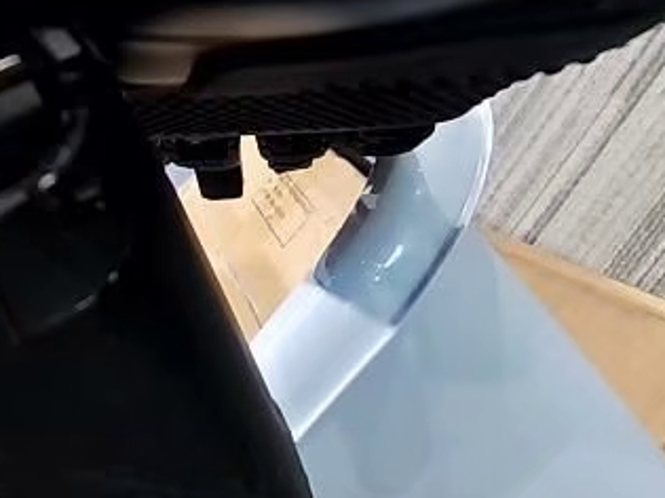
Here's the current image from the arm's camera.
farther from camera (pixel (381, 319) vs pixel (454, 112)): pixel (381, 319)
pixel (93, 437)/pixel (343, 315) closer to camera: pixel (93, 437)
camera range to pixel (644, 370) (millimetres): 407
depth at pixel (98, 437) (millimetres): 65
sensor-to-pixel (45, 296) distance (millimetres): 58
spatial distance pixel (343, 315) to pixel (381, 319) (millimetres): 12
